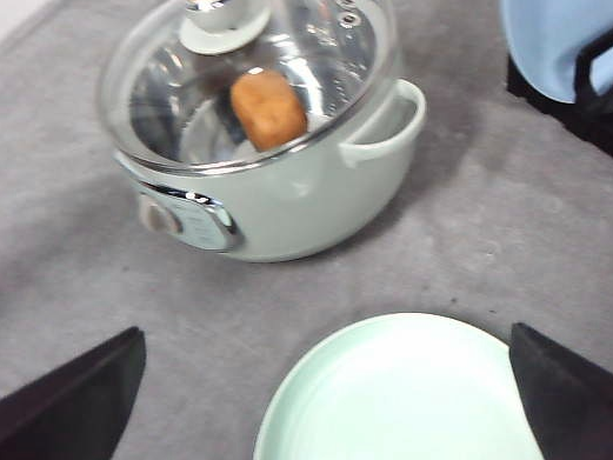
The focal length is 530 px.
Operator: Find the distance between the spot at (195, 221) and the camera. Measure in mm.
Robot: 394 millimetres
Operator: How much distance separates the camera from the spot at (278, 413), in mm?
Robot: 368 millimetres
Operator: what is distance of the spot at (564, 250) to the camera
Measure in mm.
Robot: 402 millimetres
